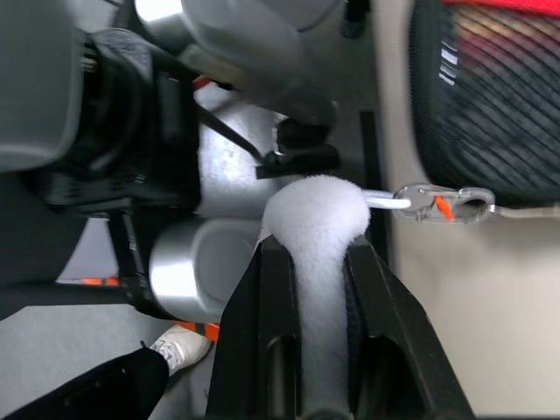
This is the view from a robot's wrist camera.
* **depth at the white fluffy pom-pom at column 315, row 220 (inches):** 3
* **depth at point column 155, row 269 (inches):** 10
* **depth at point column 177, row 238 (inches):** 10
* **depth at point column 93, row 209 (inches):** 10
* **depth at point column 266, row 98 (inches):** 18
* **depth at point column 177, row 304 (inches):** 10
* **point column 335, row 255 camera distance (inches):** 3
